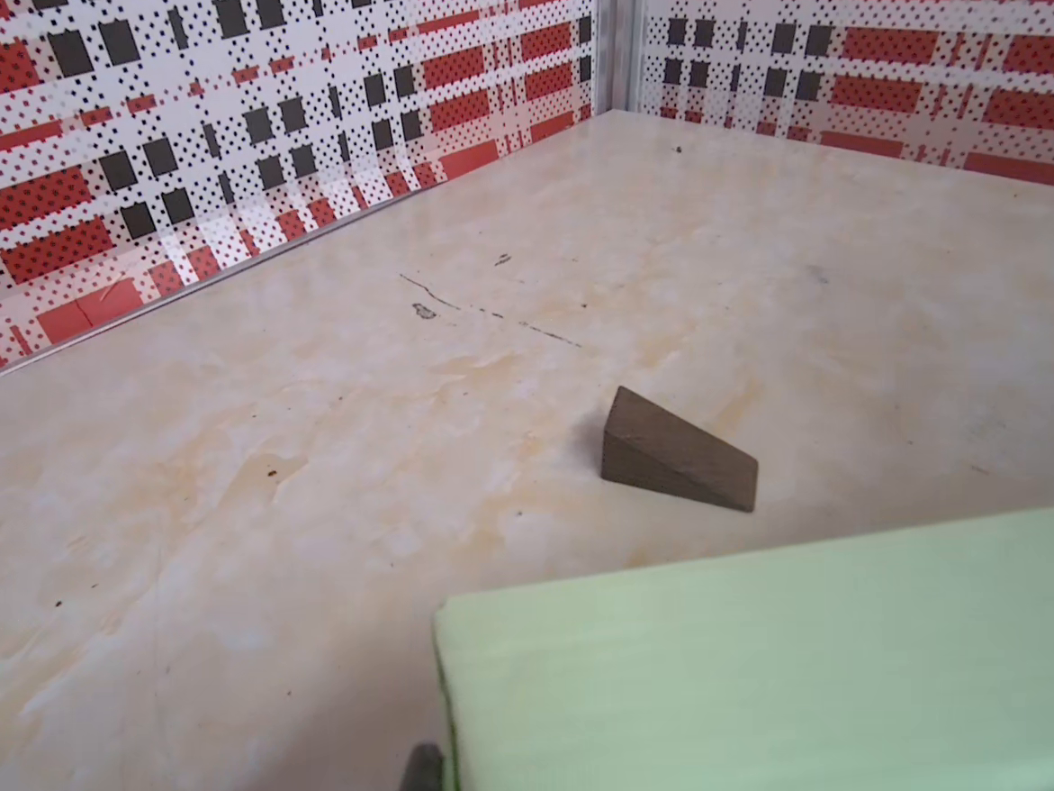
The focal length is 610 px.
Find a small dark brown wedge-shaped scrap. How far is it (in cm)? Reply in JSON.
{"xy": [657, 453], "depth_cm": 24.1}
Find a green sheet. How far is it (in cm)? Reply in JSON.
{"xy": [957, 668], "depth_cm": 7.9}
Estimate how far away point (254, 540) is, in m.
0.253
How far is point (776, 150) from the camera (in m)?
0.507
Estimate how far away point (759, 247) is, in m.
0.391
